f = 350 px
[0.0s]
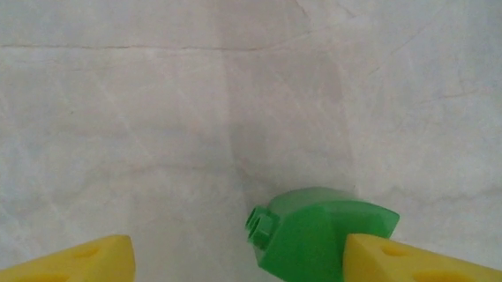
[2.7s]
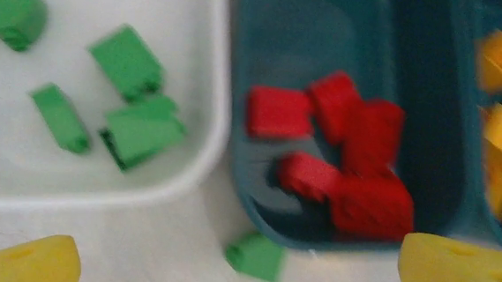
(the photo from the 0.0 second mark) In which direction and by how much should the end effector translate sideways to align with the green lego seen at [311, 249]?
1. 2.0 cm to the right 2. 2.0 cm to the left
1. 2.0 cm to the right
